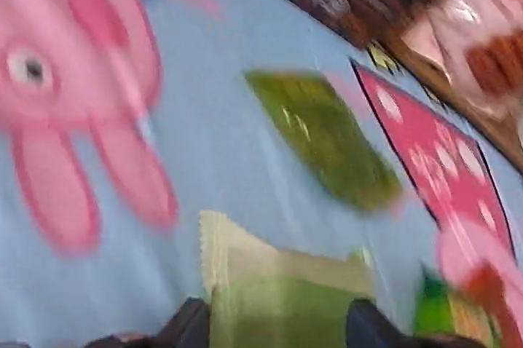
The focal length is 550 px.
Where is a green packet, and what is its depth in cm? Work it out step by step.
Position in the image: (307, 111)
Opposite edges: (278, 73), (380, 209)
Size in pixels = sqrt((380 - 278)^2 + (209 - 73)^2) = 170 px
Physical size: about 9.0 cm
Distance from the camera = focal length * physical size / size in pixels = 550 * 9.0 / 170 = 29.1 cm
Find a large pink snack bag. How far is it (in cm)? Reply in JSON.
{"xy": [518, 20], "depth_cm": 50.2}
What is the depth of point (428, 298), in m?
0.26
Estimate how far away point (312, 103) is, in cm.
28.5
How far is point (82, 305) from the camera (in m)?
0.14
